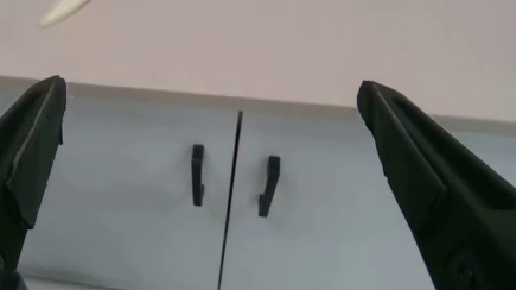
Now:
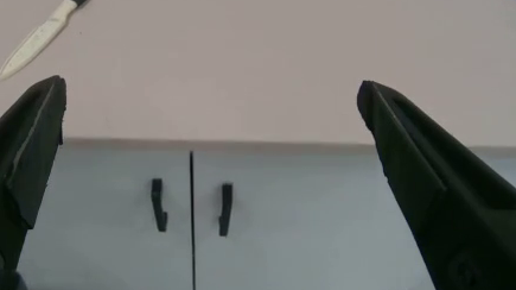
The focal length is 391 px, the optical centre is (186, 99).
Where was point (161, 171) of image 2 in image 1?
[204, 135]
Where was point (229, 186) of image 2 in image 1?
[276, 159]
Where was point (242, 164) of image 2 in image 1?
[294, 132]
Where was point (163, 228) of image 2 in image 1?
[198, 202]
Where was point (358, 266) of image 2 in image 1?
[405, 264]
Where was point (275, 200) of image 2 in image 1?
[325, 178]
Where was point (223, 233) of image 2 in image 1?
[263, 214]
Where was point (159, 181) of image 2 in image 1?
[201, 147]
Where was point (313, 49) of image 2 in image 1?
[380, 15]
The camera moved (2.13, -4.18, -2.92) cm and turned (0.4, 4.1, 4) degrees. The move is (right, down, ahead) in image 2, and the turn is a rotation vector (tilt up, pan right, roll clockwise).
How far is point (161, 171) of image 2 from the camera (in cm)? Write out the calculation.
Same point in image 1: (204, 135)
Lens distortion: small
With the camera's turn undone = (204, 135) rotated by (-0.4, -4.1, -4) degrees = (179, 137)
Disparity in y = 137 - 171 = -34 px
Pixels from centre = 137 - 99 = 38 px
Depth = (focal length * move down - pixels from centre * move ahead) / disparity = (391 * (-4.18) - 38 * (-2.92)) / (-34) = (-1634.38 - (-110.96)) / (-34) = -1523.42 / (-34) = 44.8 cm
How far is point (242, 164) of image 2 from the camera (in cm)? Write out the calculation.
Same point in image 1: (294, 132)
Lens distortion: small
With the camera's turn undone = (294, 132) rotated by (-0.4, -4.1, -4) degrees = (267, 128)
Disparity in y = 128 - 164 = -36 px
Pixels from centre = 128 - 99 = 29 px
Depth = (focal length * move down - pixels from centre * move ahead) / disparity = (391 * (-4.18) - 29 * (-2.92)) / (-36) = (-1634.38 - (-84.68)) / (-36) = -1549.7 / (-36) = 43.0 cm
